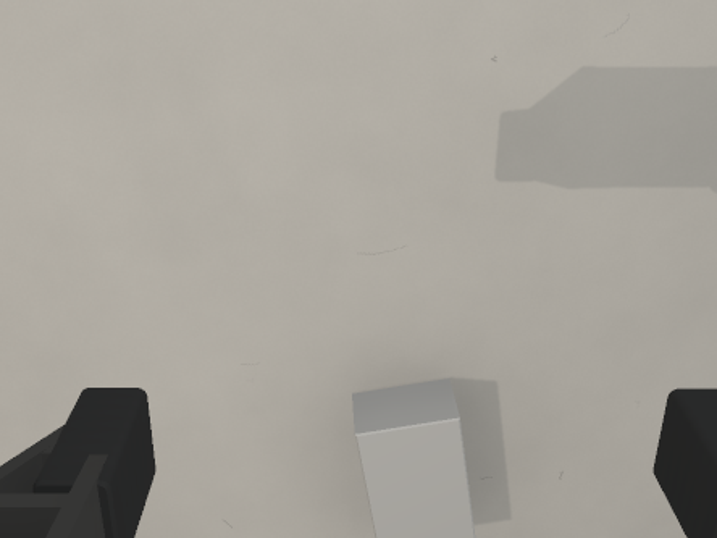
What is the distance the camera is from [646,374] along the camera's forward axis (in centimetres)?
28.8

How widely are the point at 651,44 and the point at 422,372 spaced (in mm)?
127

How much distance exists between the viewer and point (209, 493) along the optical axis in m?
0.301

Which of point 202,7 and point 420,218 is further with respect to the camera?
point 420,218

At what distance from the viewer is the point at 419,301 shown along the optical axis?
27.1cm

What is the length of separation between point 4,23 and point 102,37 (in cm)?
2.7

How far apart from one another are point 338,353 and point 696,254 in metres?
0.122

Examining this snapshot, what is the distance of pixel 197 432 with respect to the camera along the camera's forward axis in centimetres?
28.9

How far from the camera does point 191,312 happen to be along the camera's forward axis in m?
0.269

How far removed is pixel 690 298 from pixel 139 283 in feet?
0.595

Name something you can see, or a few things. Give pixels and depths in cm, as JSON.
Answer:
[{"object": "block", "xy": [415, 469], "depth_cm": 27.0}]

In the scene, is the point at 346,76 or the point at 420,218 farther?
the point at 420,218

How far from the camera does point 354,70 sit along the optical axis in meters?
0.238

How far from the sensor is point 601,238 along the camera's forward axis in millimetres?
265

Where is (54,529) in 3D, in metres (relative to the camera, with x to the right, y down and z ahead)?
(-0.036, 0.031, 0.098)

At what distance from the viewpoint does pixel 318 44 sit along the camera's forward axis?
0.234 meters

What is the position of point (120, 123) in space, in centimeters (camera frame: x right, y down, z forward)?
(-7.0, -4.3, 24.1)
